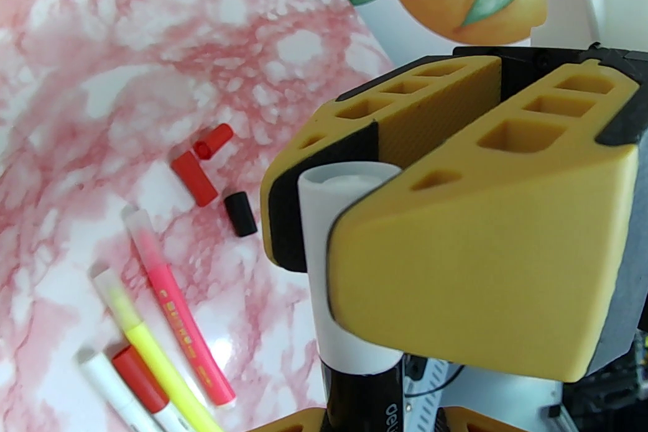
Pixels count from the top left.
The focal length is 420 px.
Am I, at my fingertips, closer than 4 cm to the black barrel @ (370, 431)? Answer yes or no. yes
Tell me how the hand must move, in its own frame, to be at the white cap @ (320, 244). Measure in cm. left by 0.4 cm, then up by 5.4 cm, then back by 1.3 cm
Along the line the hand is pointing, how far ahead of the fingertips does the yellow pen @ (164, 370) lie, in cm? around 8.3 cm
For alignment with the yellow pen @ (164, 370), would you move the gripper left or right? left
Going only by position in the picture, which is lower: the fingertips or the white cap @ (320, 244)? the fingertips
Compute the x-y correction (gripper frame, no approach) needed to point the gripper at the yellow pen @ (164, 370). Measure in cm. left by 11.4 cm, then down by 8.5 cm
